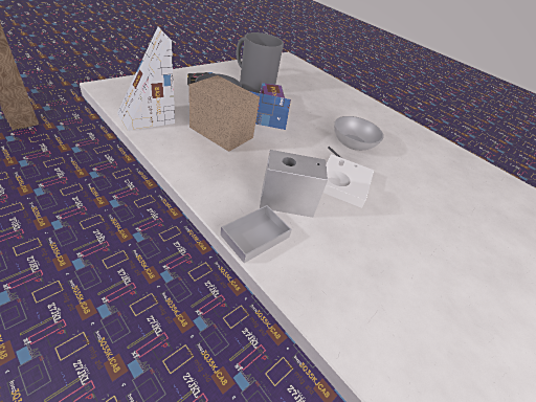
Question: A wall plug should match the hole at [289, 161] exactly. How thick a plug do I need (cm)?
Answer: 2.0 centimetres

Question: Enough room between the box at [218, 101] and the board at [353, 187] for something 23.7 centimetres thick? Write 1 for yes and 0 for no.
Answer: 0

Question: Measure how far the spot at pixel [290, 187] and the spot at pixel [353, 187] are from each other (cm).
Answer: 13.2 centimetres

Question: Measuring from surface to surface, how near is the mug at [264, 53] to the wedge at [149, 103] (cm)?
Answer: 20.6 centimetres

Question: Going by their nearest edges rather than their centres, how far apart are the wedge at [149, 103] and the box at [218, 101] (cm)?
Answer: 2.9 centimetres

